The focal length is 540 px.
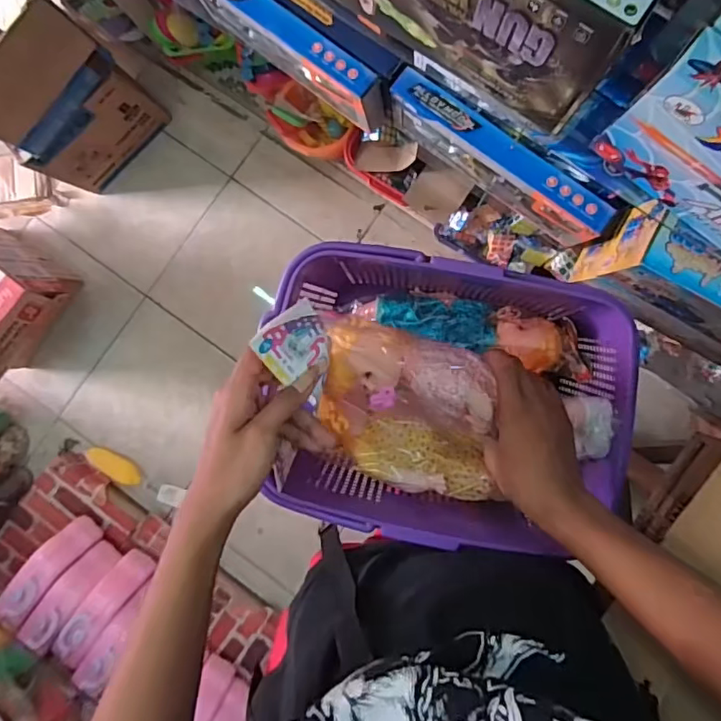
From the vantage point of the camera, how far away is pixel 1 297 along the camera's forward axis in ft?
3.91

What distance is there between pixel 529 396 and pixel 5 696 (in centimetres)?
138.8

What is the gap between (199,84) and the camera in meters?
1.38

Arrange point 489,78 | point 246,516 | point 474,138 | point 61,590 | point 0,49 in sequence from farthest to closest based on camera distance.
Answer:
point 246,516, point 61,590, point 0,49, point 474,138, point 489,78

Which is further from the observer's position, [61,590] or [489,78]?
[61,590]

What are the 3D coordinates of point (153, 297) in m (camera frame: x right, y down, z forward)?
(-0.545, -0.185, 1.481)

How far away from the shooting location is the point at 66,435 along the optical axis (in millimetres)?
1522

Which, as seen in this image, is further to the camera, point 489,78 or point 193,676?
point 489,78

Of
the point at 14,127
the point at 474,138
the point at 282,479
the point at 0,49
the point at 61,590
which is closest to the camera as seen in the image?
the point at 282,479

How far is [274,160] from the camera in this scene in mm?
1432

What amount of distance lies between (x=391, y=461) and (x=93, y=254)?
117.8 centimetres

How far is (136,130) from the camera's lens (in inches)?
52.59

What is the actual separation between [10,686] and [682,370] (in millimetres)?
1654

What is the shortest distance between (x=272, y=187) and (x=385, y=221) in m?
0.33

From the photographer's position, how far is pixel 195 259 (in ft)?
4.84

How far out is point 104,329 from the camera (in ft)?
4.92

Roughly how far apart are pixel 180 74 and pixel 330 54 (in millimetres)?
886

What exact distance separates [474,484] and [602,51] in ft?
1.54

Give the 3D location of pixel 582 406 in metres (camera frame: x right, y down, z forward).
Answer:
(0.241, 0.043, 0.590)

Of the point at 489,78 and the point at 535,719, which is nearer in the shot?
the point at 535,719

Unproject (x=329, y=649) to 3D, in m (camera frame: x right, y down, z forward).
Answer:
(-0.021, 0.218, 0.480)

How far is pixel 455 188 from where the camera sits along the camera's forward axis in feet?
3.60

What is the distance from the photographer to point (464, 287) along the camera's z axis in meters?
0.74
